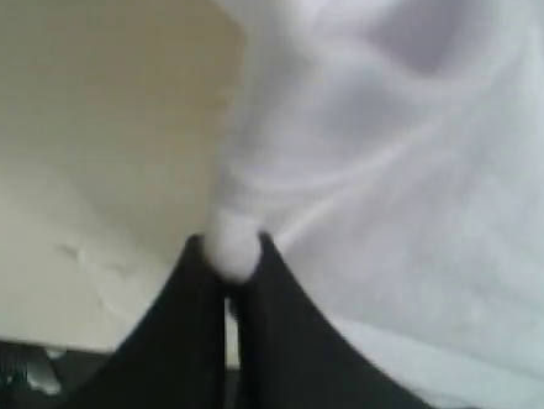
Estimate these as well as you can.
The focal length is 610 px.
(1) So if I just push forward from here, do I pass within 20 millimeters of the T-shirt at (422, 94)?
Solution: No
